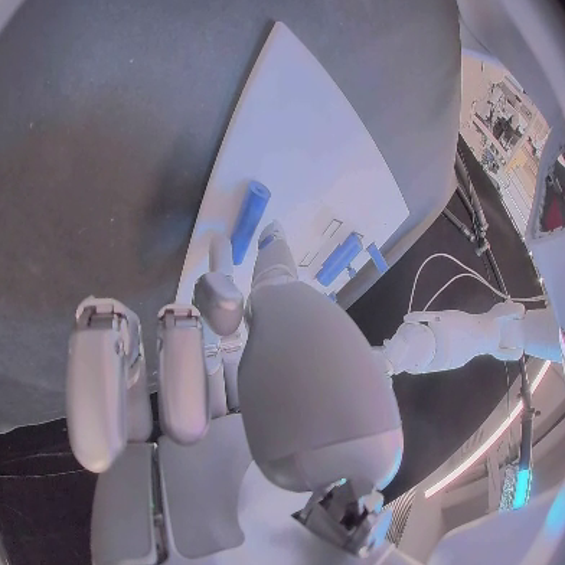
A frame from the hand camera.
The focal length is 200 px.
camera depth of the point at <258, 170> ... 10.9 centimeters
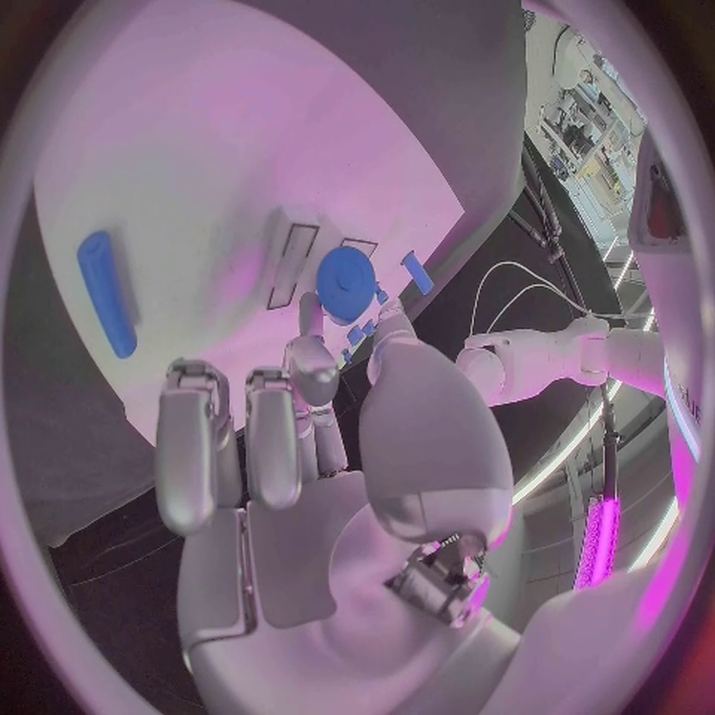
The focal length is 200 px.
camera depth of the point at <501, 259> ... 54.1 centimeters
